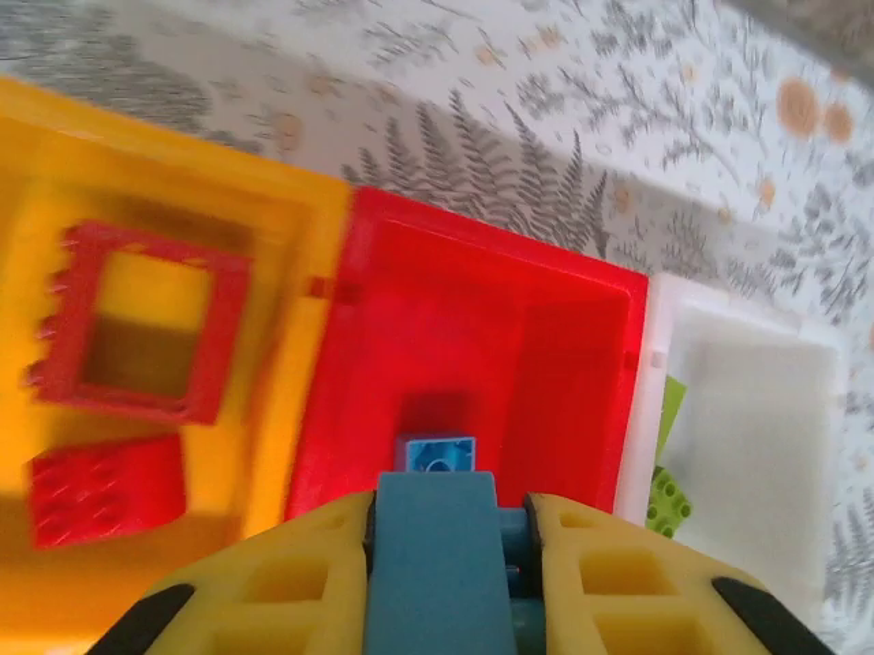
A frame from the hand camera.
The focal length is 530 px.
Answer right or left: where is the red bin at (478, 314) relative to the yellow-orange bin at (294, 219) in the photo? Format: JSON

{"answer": "right"}

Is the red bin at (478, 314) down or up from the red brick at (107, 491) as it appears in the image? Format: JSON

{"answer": "up"}

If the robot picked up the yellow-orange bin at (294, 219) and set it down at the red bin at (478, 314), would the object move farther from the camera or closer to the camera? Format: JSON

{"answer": "farther"}

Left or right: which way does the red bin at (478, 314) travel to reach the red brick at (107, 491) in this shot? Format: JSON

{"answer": "left"}

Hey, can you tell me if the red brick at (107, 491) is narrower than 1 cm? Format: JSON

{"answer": false}

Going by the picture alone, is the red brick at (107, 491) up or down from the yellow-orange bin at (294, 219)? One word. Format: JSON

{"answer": "down"}

